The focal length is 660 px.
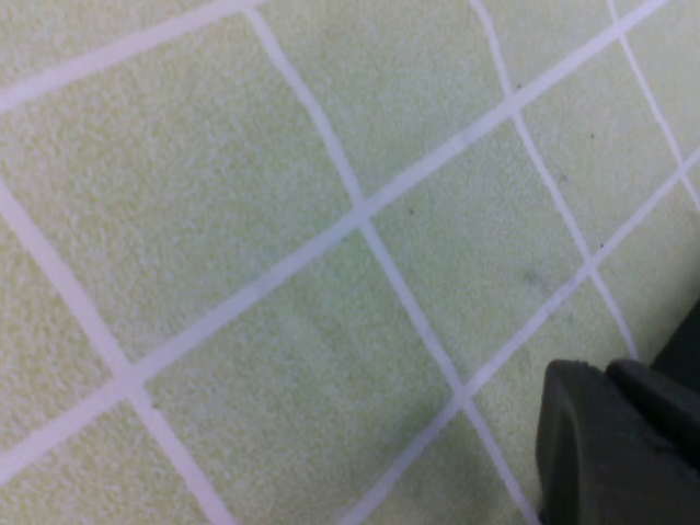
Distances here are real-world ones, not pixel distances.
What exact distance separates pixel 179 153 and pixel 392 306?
0.044m

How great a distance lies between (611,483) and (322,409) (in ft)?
0.151

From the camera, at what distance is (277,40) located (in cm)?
11.1

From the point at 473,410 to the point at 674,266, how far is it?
0.075m

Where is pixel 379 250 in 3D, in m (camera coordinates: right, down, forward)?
(0.005, -0.002, 0.116)

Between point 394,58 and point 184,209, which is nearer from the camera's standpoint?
point 184,209

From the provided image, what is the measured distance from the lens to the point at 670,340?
0.159 metres

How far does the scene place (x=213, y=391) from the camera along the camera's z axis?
9.8cm

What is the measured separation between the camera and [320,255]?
110mm

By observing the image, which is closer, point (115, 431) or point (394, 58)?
point (115, 431)

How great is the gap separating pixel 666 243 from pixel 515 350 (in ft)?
0.195

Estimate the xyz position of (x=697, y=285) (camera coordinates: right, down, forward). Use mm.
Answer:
(88, 6, 169)

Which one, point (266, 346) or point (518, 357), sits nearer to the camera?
point (266, 346)

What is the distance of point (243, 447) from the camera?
9.9cm

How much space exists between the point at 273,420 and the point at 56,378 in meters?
0.032

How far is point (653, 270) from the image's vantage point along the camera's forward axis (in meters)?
0.160

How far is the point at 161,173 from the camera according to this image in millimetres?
98

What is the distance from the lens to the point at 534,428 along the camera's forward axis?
13.2cm

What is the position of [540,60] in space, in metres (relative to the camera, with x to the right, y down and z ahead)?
(0.041, -0.044, 0.145)

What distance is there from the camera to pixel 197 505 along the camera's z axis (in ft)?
0.312
